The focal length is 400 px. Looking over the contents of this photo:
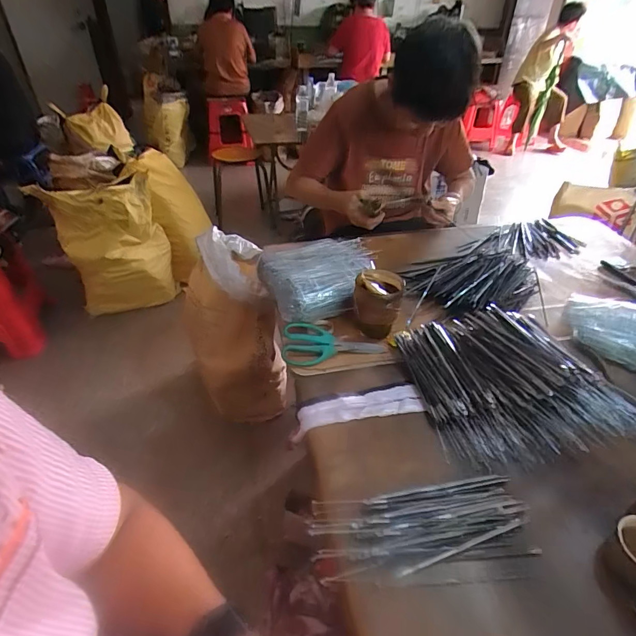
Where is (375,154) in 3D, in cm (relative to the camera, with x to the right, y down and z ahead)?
(16.8, -47.7, 115.9)

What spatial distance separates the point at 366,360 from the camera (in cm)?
70.4

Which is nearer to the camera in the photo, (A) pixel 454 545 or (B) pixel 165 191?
(A) pixel 454 545

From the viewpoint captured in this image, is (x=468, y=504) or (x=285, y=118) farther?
(x=285, y=118)

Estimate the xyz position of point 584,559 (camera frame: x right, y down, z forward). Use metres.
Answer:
(0.299, 0.271, 0.445)

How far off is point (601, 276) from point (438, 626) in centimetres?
89.3

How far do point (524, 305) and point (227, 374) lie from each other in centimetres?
84.5

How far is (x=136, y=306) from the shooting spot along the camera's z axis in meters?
1.728

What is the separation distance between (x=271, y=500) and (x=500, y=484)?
2.553 feet

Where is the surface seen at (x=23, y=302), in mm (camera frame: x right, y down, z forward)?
(-1192, -64, 1603)

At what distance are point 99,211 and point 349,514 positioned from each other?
1434 mm

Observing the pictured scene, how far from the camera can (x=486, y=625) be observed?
395 millimetres

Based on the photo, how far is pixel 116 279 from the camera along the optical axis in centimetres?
162.4

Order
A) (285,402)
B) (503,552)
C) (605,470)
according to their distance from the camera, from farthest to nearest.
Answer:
(285,402), (605,470), (503,552)

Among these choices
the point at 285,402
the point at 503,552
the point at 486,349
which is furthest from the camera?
the point at 285,402

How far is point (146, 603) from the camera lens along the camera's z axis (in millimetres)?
292

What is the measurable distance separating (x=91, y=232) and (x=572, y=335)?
1.604 metres

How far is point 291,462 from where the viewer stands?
1190 mm

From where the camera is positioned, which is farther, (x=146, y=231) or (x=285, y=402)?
(x=146, y=231)

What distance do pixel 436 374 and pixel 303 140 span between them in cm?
185.6

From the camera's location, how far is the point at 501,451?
541 millimetres

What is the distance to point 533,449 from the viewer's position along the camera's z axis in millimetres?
541

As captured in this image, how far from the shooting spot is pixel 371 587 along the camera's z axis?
0.419 metres
